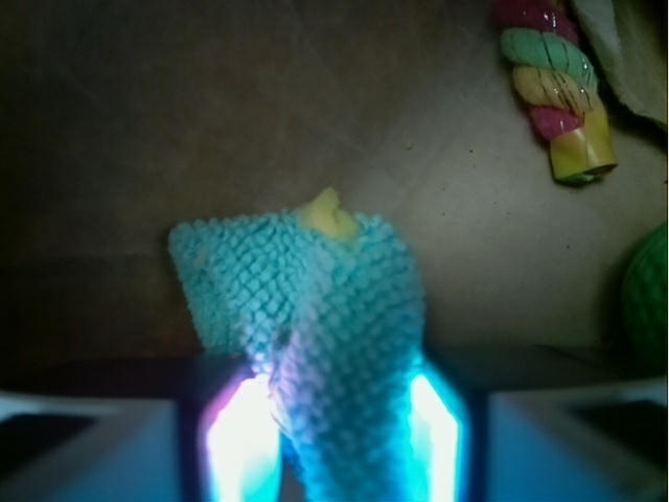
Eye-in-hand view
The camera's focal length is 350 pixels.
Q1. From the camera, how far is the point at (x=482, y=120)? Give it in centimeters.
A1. 8.3 centimeters

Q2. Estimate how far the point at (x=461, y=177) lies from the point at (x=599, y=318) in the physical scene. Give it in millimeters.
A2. 46 millimeters

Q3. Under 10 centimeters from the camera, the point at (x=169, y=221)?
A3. yes

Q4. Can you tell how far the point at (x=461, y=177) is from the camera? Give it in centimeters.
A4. 8.4 centimeters

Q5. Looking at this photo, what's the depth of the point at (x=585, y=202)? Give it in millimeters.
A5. 78 millimeters

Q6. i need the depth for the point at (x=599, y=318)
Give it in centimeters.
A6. 7.4 centimeters

